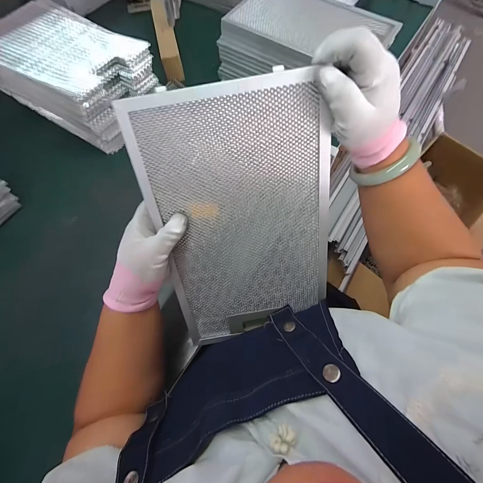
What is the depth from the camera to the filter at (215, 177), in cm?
31.6
